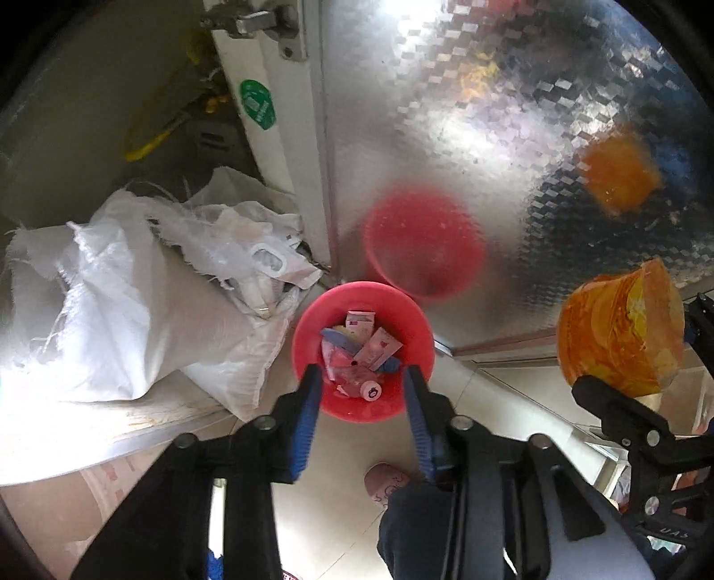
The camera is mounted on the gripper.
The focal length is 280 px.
Which one's further back, the point at column 515, row 367 or the point at column 159, row 129?
Answer: the point at column 515, row 367
So how far away from us is the point at column 325, row 121 in this picture? A rough figure will do.
Answer: roughly 17 cm
I'm trying to tell which is farther from the camera, the point at column 407, row 180 or the point at column 404, row 433.
Answer: the point at column 404, row 433
depth of the point at column 298, row 188
A rough figure will do.
Answer: roughly 27 cm
What depth would a depth sensor at the camera report for the point at column 338, row 213? A rough figure will do.
Answer: roughly 31 cm
How far is it from the point at column 298, row 188 over to the point at column 338, row 213? A rough figure will do.
Answer: roughly 6 cm
Measure how far the point at column 404, row 433 and the point at column 515, row 367 are from each other. A rough figure will do.
Answer: roughly 31 cm
